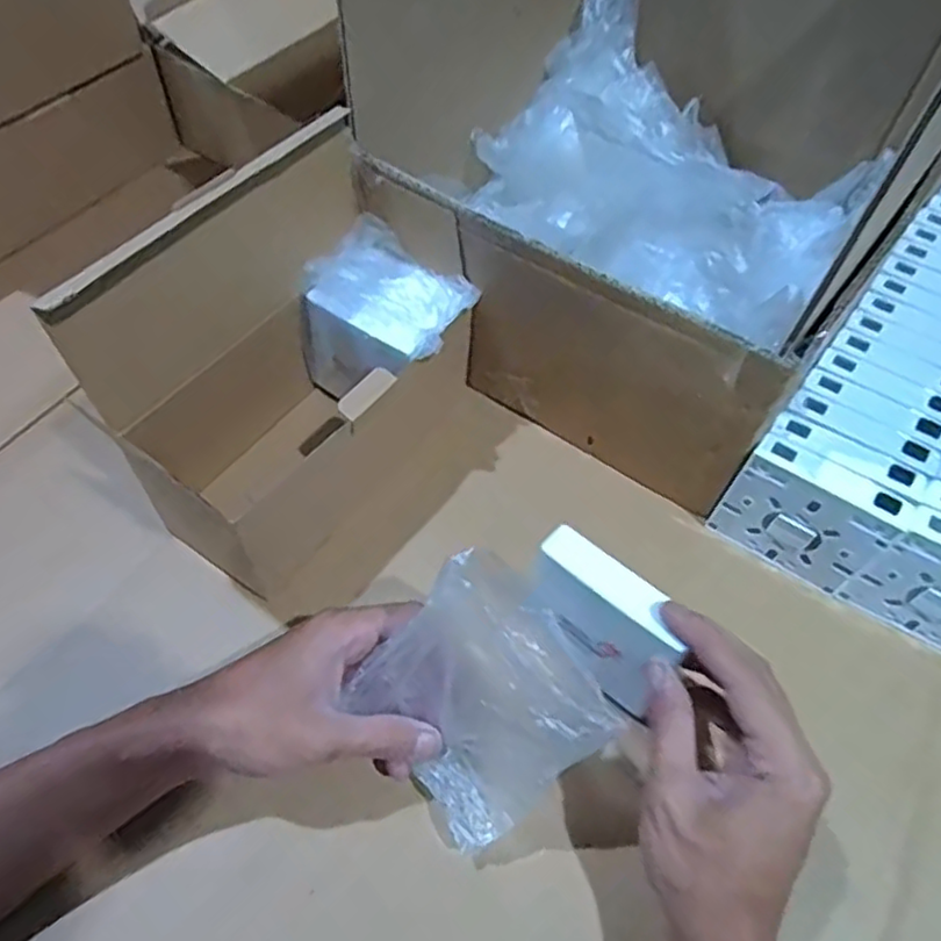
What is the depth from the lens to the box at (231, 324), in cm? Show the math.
Edge pixels: (77, 273), (285, 590)
Actual size across the line of sight ≈ 22.9 cm
Size in pixels = √((285 − 77)² + (590 − 273)²) = 379 px
Focal length ≈ 730 px
Depth = focal length × actual size / size in pixels = 730 × 22.9 / 379 = 44.1 cm
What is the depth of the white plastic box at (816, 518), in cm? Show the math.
Edge pixels: (728, 487), (871, 564)
Actual size across the line of sight ≈ 9.7 cm
Size in pixels = √((871 − 728)² + (564 − 487)²) = 162 px
Depth = focal length × actual size / size in pixels = 730 × 9.7 / 162 = 43.7 cm
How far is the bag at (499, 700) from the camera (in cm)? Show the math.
Edge pixels: (447, 560), (601, 749)
Actual size across the line of sight ≈ 11.3 cm
Size in pixels = √((601 − 447)² + (749 − 560)²) = 244 px
Depth = focal length × actual size / size in pixels = 730 × 11.3 / 244 = 33.8 cm
